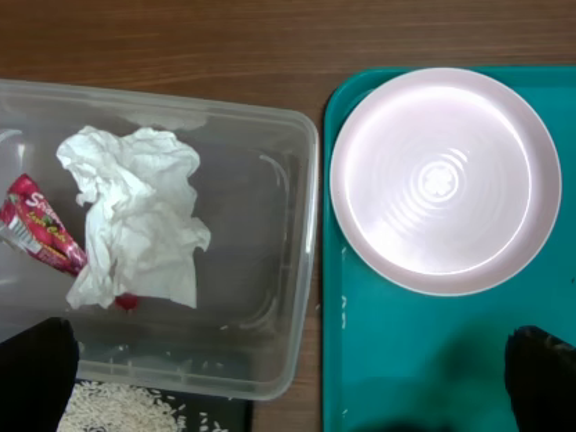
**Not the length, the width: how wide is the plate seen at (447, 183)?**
Around 7.4 inches across.

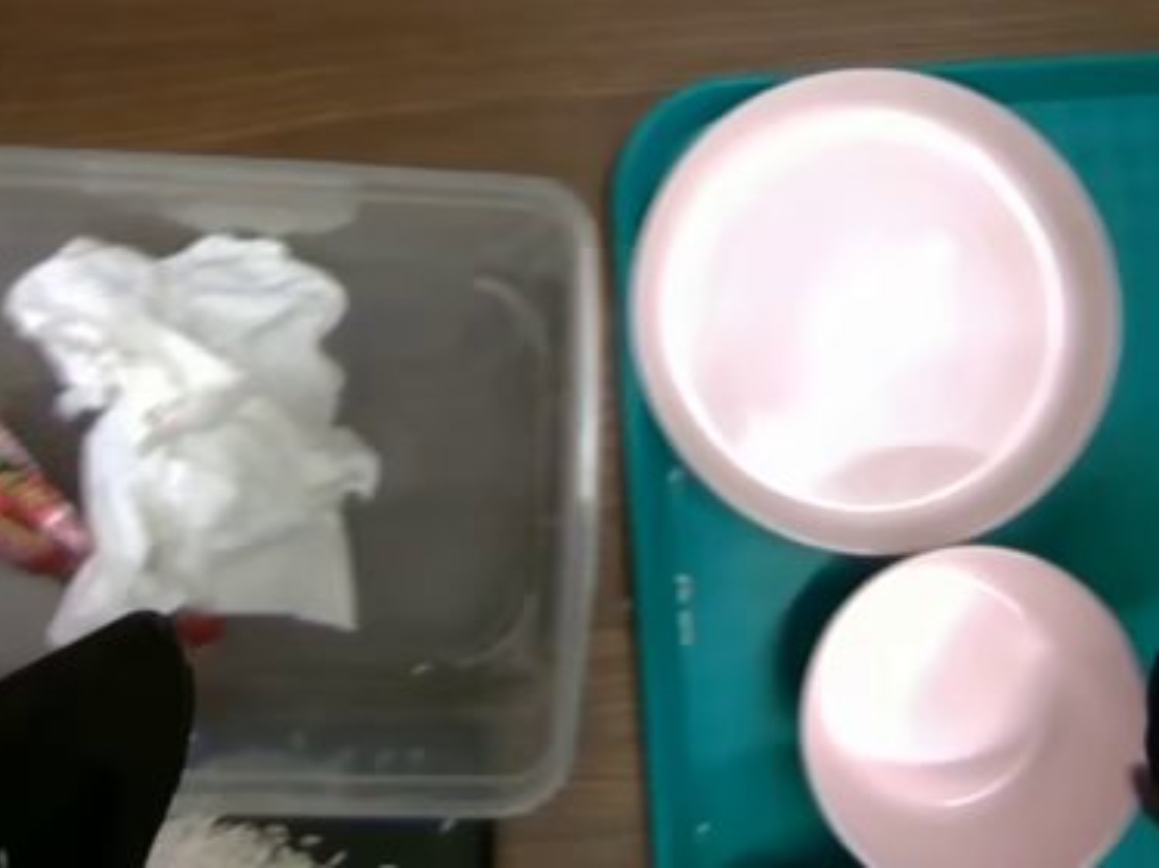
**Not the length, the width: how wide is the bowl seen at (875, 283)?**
Around 7.4 inches across.

